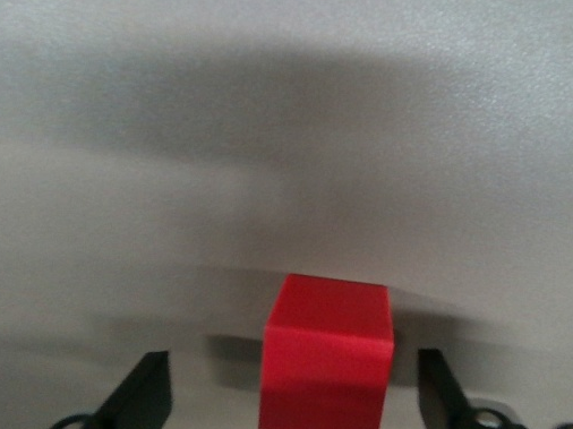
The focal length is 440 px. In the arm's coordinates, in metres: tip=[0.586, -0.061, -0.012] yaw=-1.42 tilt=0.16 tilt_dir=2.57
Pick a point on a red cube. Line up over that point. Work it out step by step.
Red cube: pixel (328, 331)
Going straight down, the gripper lands at: (294, 359)
Error right in the image ≈ 0.016 m
Error up in the image ≈ 0.035 m
Image right, in the arm's axes = (cos(yaw), sin(yaw)) = (cos(-1.42), sin(-1.42)) = (0.150, -0.989)
Image up, in the arm's axes = (-sin(yaw), cos(yaw)) = (0.989, 0.150)
Move = error right × image right + error up × image up = 0.016 × (0.150, -0.989) + 0.035 × (0.989, 0.150) = (0.037, -0.011) m
New position = tip + move = (0.586, -0.061) + (0.037, -0.011) = (0.623, -0.072) m
Length of the move = √(0.037² + (-0.011)²) = 0.039 m
Already lined up (within 0.02 m)? 0.039 ≥ 0.02, so no
